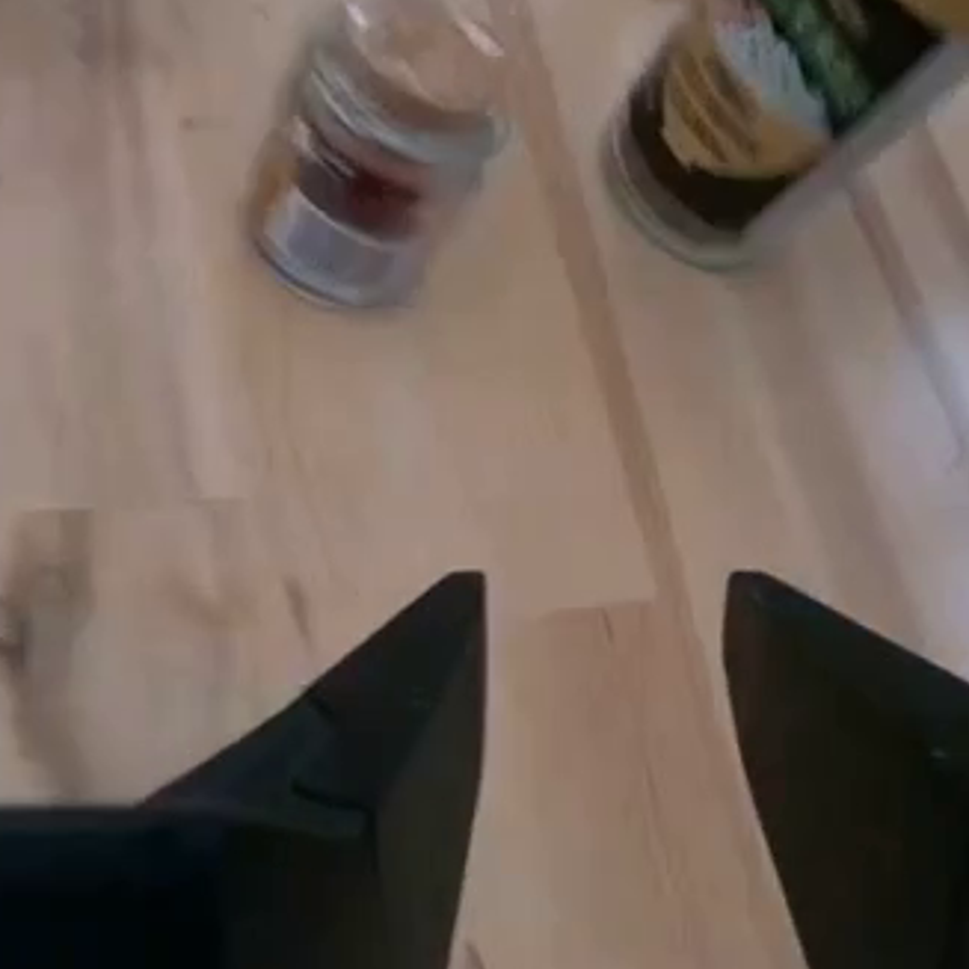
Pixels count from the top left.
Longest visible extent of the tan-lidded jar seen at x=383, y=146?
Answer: 64 mm
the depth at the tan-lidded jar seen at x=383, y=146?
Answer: 163 mm
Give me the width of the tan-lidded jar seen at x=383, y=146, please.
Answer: 36 mm
